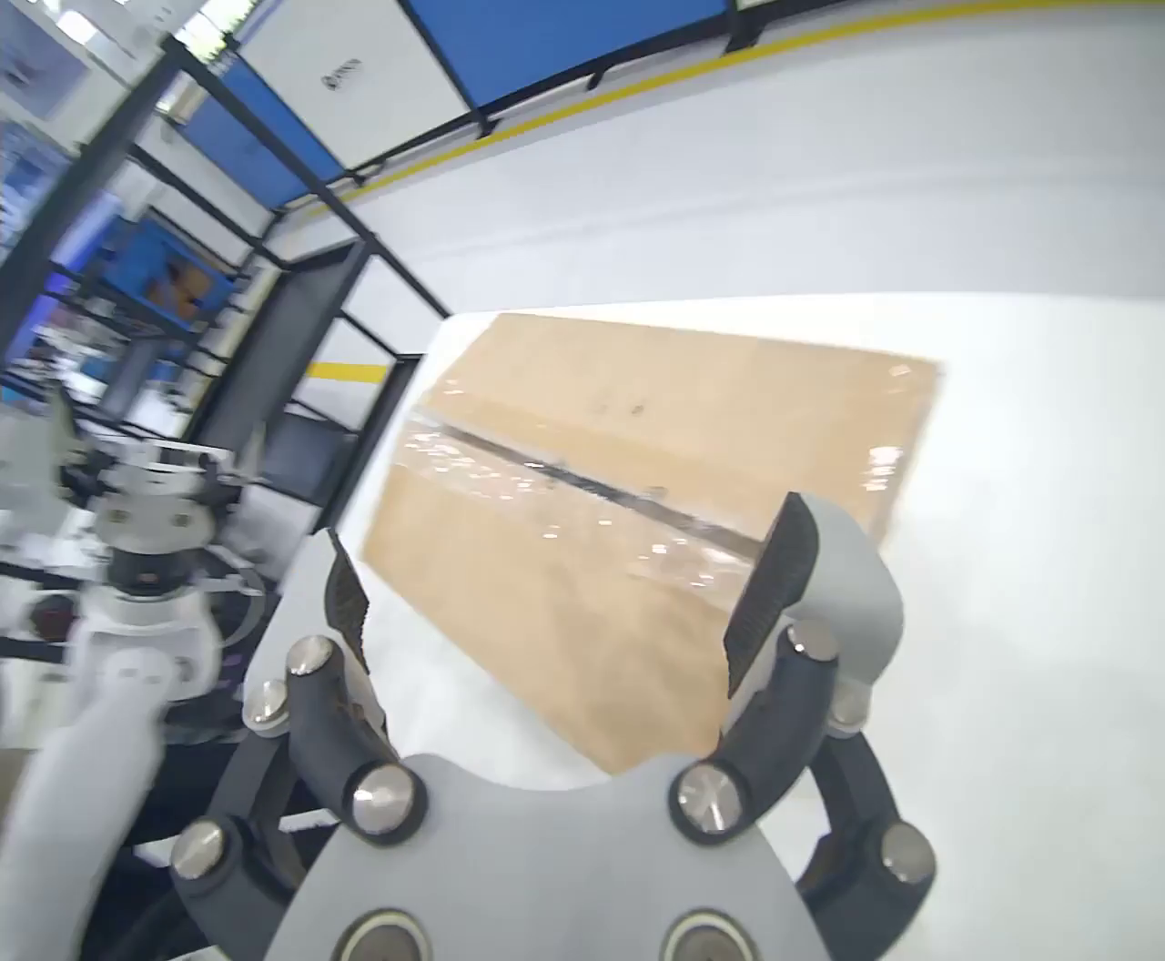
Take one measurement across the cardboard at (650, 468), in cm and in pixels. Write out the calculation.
True span ≈ 24.1 cm
Opposite edges: (490, 671), (753, 339)
Span in pixels = √((753 - 490)² + (671 - 339)²) = 424 px
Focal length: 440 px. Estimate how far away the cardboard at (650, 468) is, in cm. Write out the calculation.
Depth = focal length · true span / span in pixels = 440 · 24.1 / 424 = 25.0 cm
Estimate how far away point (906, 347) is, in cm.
35.6
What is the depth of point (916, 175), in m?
1.12
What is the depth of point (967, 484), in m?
0.30
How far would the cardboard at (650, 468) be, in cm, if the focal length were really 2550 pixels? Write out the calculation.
Depth = focal length · true span / span in pixels = 2550 · 24.1 / 424 = 144.9 cm
